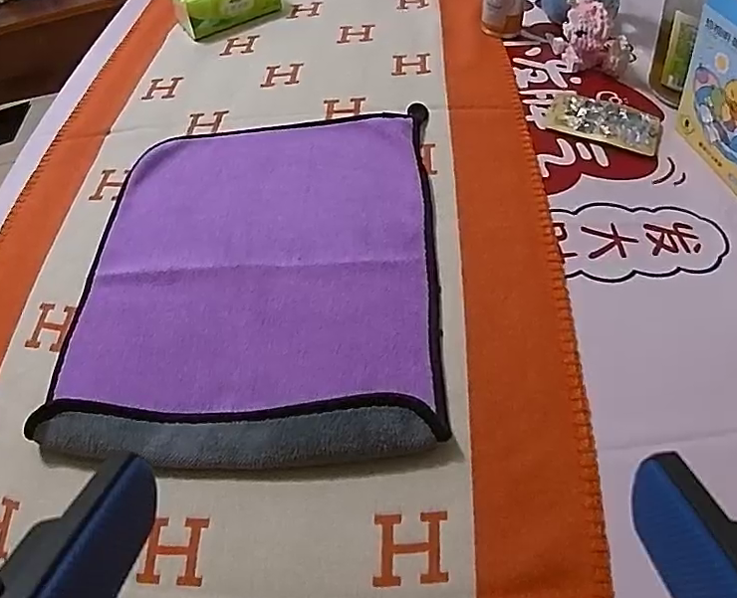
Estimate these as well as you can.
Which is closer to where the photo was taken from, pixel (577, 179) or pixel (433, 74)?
Pixel (577, 179)

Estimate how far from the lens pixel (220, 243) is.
50.0 cm

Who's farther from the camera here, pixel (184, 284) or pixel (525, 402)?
Pixel (184, 284)

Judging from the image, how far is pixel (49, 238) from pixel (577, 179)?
50.2 cm

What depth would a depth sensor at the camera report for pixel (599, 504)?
34.5 cm

